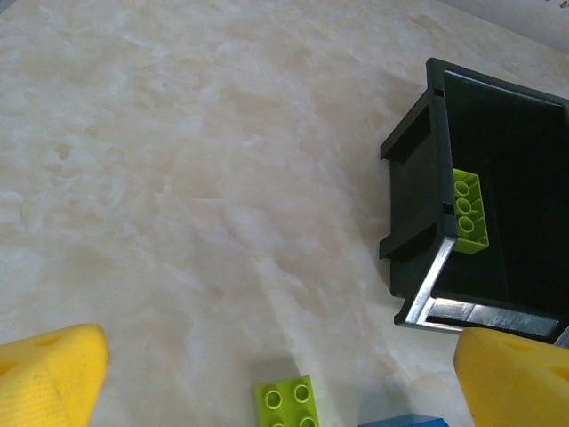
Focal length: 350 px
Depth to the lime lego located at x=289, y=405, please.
The camera is 18.8 centimeters from the lime lego located at x=289, y=405.
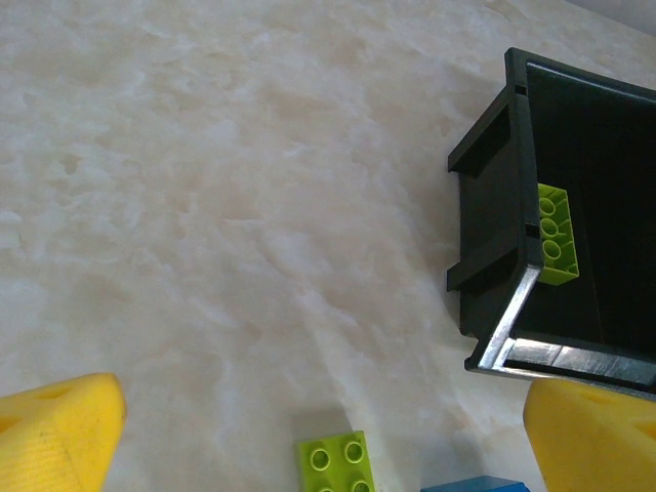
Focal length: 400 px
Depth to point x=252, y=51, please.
The camera is 30.1 centimeters from point x=252, y=51.
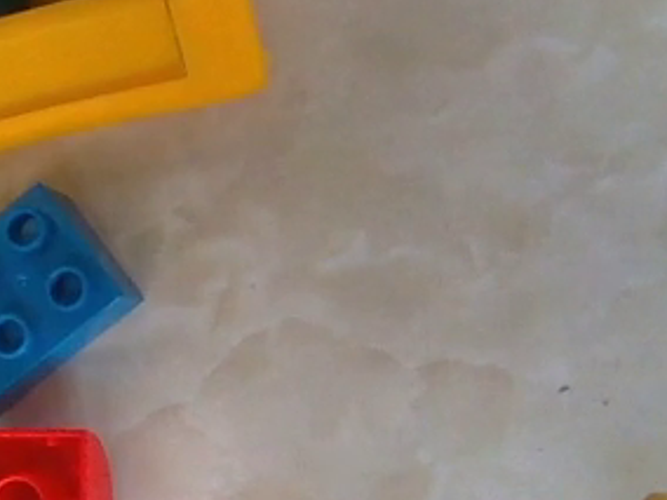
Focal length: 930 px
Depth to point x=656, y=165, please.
The camera is 20.6 centimeters from point x=656, y=165.
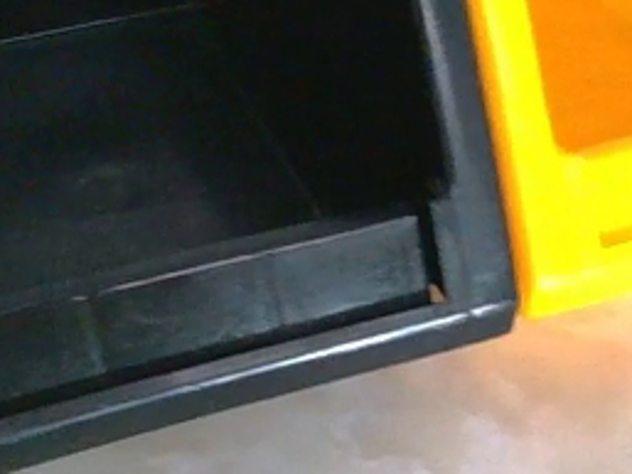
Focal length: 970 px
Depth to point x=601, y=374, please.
The camera is 20.9 centimeters from point x=601, y=374.
